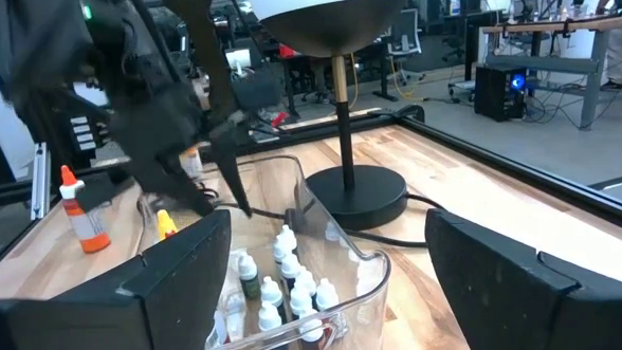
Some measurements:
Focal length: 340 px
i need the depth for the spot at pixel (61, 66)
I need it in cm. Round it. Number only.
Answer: 20
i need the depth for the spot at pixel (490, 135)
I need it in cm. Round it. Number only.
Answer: 301
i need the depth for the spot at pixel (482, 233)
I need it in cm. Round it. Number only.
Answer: 9
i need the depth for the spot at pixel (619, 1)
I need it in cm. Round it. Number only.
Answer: 259
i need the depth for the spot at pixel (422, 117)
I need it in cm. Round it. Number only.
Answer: 82
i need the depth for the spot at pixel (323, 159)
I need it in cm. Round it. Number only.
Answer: 66
